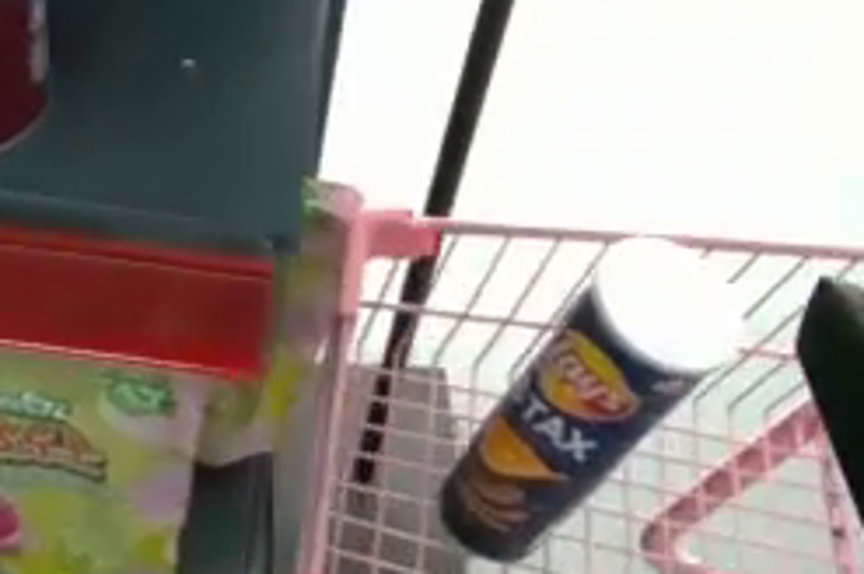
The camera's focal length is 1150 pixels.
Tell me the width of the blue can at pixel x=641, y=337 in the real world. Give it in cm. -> about 5.9 centimeters
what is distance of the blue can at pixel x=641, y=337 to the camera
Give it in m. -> about 0.479 meters
